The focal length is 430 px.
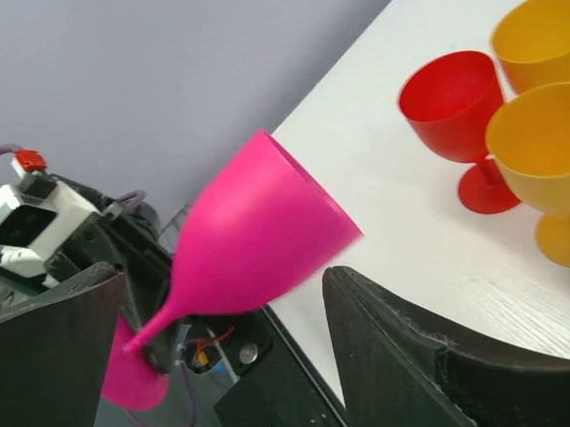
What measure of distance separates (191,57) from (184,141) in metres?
0.149

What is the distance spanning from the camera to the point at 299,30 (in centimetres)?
79.0

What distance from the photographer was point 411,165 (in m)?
0.591

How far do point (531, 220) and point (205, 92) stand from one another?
53.4 cm

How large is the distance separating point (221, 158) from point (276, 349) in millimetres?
415

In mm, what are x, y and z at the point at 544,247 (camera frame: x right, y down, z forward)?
(252, 33, 449)

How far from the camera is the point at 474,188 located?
1.710 ft

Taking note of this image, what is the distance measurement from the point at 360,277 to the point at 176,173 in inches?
28.19

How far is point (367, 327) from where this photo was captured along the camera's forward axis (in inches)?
4.23

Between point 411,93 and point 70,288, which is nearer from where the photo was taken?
point 70,288

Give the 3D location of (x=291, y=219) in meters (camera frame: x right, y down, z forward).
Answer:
(0.003, 0.003, 0.205)

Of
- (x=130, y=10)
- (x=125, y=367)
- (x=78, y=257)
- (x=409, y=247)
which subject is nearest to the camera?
(x=125, y=367)

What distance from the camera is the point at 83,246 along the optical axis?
29.4 cm

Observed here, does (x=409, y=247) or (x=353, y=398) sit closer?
(x=353, y=398)

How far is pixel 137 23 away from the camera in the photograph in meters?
0.640

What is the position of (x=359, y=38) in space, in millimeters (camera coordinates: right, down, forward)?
(133, -317, 797)

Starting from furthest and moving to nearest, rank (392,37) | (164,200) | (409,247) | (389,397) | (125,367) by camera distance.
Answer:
(164,200), (392,37), (409,247), (125,367), (389,397)

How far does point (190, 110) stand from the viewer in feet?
2.472

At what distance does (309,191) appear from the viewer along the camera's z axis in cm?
20.2

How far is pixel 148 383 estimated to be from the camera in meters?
0.256

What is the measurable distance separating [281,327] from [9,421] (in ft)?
1.721

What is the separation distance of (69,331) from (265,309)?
52.5 centimetres
